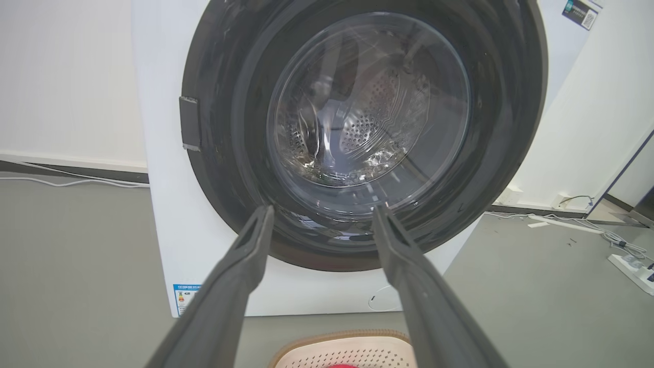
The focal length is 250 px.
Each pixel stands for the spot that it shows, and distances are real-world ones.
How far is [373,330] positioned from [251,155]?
1.217ft

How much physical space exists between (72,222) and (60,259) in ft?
0.461

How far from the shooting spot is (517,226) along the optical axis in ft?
3.353

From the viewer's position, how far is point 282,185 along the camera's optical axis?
370mm

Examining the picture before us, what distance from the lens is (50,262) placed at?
56.5 cm

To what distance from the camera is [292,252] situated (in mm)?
400

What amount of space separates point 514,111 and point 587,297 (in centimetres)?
87.1

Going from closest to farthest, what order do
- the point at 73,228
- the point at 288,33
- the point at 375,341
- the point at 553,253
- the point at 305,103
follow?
1. the point at 288,33
2. the point at 305,103
3. the point at 375,341
4. the point at 73,228
5. the point at 553,253

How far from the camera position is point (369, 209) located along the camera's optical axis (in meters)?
0.420

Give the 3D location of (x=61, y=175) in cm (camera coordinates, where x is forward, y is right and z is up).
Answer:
(85.8, -96.2, 0.6)

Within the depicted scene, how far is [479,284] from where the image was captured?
2.372ft

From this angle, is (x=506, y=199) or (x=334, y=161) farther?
(x=506, y=199)

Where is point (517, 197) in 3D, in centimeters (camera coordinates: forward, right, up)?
(102.0, 82.0, -8.5)

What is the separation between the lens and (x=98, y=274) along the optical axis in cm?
56.3

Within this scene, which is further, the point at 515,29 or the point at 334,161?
the point at 334,161

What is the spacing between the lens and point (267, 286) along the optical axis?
0.475 metres

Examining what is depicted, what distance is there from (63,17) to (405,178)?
1011 millimetres

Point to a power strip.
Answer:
(633, 266)
